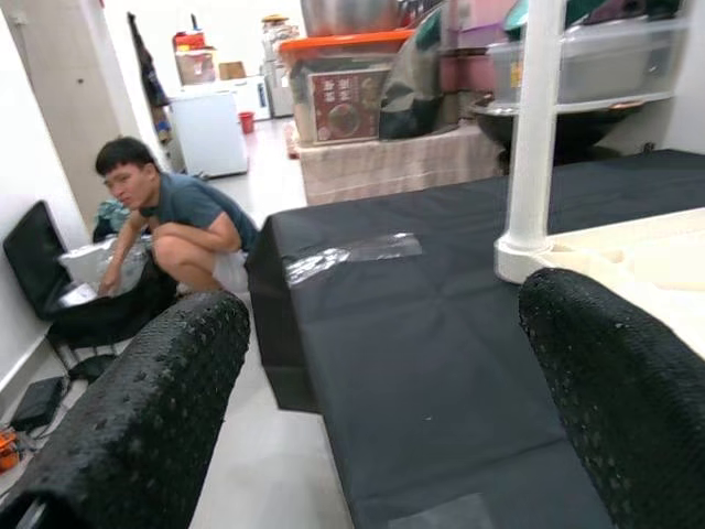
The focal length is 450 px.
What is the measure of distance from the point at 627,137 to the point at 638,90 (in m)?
0.117

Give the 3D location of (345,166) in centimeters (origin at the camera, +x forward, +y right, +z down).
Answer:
(124.2, -3.6, -26.4)

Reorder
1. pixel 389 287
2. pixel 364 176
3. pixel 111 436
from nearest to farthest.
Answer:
1. pixel 111 436
2. pixel 389 287
3. pixel 364 176

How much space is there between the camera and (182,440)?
0.068 metres

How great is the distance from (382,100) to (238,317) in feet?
3.904

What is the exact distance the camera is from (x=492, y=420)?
1.016 feet

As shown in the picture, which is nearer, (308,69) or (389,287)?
(389,287)

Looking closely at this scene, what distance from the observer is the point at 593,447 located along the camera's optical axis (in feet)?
0.248

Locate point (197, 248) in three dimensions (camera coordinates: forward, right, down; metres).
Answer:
(1.472, -0.530, -0.044)

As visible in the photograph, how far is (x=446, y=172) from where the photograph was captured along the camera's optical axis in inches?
51.31

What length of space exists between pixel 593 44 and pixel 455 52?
41.5cm

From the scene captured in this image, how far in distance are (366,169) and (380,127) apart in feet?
0.392

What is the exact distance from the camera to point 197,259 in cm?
147.5

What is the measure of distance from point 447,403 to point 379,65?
1027 millimetres

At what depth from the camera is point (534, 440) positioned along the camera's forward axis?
0.291 meters

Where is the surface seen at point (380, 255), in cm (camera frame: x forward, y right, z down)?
(56.4, 2.8, -0.9)

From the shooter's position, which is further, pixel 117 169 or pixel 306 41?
pixel 117 169

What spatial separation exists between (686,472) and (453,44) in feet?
4.318

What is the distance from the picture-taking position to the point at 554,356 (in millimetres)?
87

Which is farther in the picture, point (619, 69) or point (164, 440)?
point (619, 69)

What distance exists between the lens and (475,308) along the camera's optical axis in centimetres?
43.6

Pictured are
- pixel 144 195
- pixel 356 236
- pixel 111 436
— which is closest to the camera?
pixel 111 436

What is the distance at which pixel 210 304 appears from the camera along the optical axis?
8.8 centimetres
